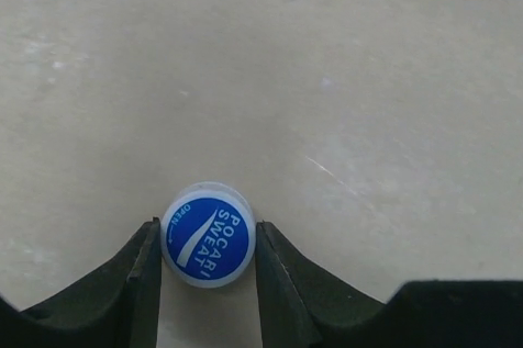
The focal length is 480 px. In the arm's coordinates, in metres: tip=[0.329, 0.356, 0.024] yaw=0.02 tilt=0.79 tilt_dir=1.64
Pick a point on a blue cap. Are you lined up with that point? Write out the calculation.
Blue cap: at (207, 225)
Going straight down, the gripper lands at: (209, 238)
Offset right in the image ~ 0.000 m
Offset up in the image ~ 0.006 m
Image right, in the arm's axes = (cos(yaw), sin(yaw)) = (cos(0.02), sin(0.02)) = (1.000, 0.020)
Image up, in the arm's axes = (-sin(yaw), cos(yaw)) = (-0.020, 1.000)
Move = offset right * image right + offset up * image up = 0.000 * (1.000, 0.020) + 0.006 * (-0.020, 1.000) = (0.000, 0.006) m
Goal = tip + move = (0.329, 0.356) + (0.000, 0.006) = (0.329, 0.362) m
Distance to move = sqrt(0.000**2 + 0.006**2) = 0.006 m
Lined up (within 0.02 m)? 0.006 < 0.02, so yes
